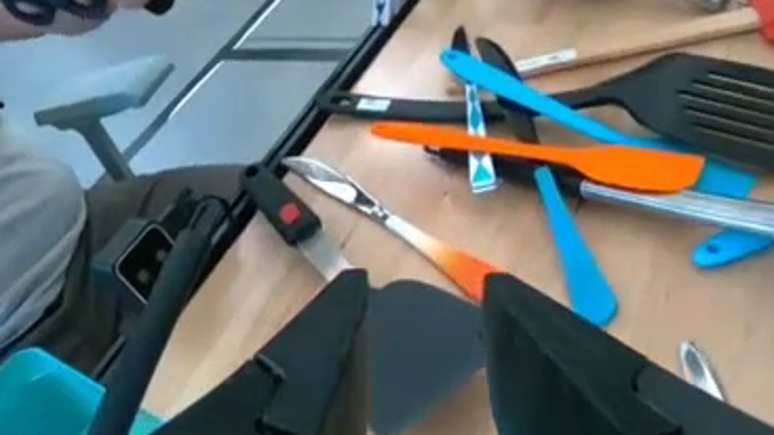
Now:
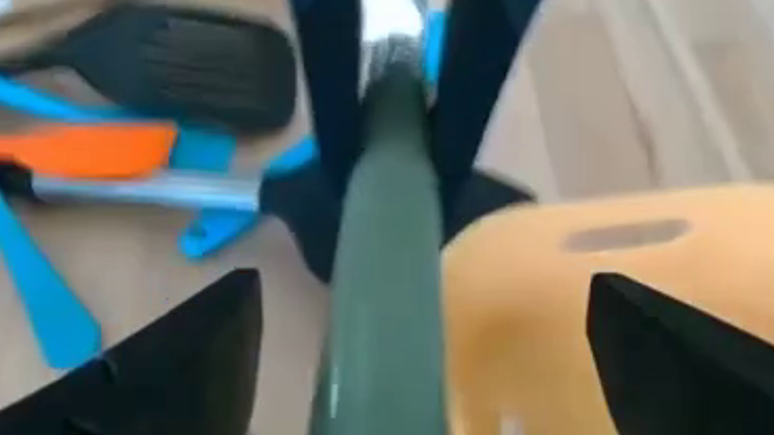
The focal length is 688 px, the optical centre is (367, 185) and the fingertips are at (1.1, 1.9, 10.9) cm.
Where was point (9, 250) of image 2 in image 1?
[557, 228]
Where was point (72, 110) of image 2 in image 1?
[619, 136]
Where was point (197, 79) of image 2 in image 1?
[730, 120]
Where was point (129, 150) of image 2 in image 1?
[661, 170]
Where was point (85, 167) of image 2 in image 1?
[623, 179]
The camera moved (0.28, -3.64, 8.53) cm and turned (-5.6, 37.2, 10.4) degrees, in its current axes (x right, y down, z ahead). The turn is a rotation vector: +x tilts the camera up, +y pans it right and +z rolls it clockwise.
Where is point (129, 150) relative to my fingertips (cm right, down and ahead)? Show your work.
Same point in image 1: (661, 170)
Lens distortion: small
With the camera's turn undone = (661, 170) rotated by (5.6, -37.2, -10.4) degrees = (184, 93)
Shift in y = 93 - 150 = -57 px
Pixels from centre = 93 - 185 = -92 px
Depth = (focal length × move down - pixels from centre × move ahead) / shift = (688 × (-3.64) - (-92) × 8.53) / (-57) = (-2504.32 - (-784.76)) / (-57) = -1719.56 / (-57) = 30.2 cm
Right of the camera = (x - centre x) × depth / focal length = (129 - 367) × 30.2 / 688 = -10.4 cm
Down from the camera = (y - centre y) × depth / focal length = (150 - 185) × 30.2 / 688 = -1.5 cm
Offset = (right, down, depth) - fingertips = (-10.4, -1.5, 30.2) - (1.1, 1.9, 10.9) = (-11.5, -3.4, 19.3) cm
Would closing now pinch that exact spot? no
